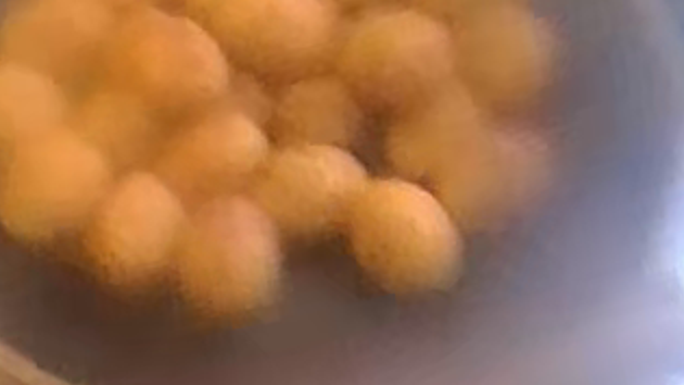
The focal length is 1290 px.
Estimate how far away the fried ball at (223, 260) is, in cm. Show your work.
Opposite edges: (232, 196), (232, 323)
Physical span ≈ 5.5 cm
Apparent span = 323 − 196 = 127 px
Distance from the camera = focal length × physical span ÷ apparent span = 1290 × 5.5 ÷ 127 = 55.9 cm
